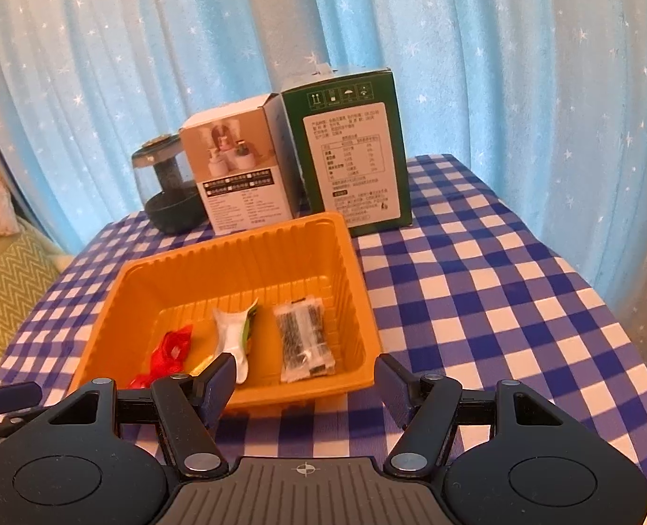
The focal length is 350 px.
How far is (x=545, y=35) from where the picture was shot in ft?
1.560

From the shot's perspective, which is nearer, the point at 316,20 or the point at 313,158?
the point at 313,158

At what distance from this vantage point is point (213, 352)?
0.340 metres

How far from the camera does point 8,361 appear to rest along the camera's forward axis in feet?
1.229

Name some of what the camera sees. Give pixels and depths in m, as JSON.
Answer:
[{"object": "green carton", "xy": [353, 157], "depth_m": 0.405}, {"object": "orange plastic tray", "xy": [132, 307], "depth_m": 0.367}, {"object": "zigzag cushion", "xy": [5, 293], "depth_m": 0.852}, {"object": "red wrapper", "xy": [172, 348], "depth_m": 0.325}]

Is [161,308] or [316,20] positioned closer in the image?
[161,308]

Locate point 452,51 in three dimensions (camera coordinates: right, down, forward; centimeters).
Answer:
(24.3, -39.2, 54.0)

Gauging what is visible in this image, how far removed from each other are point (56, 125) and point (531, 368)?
1383 millimetres

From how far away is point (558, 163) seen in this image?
62.8cm

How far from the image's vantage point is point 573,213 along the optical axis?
66.5cm

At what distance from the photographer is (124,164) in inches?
36.32

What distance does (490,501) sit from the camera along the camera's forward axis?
4.3cm

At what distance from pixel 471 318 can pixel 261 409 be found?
0.212m

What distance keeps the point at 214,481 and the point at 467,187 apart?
557 mm

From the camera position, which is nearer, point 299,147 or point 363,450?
point 363,450

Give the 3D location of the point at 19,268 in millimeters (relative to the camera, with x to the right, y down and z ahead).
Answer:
(-1094, 8, 920)

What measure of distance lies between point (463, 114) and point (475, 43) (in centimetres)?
16.6

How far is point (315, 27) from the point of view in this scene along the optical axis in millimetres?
547
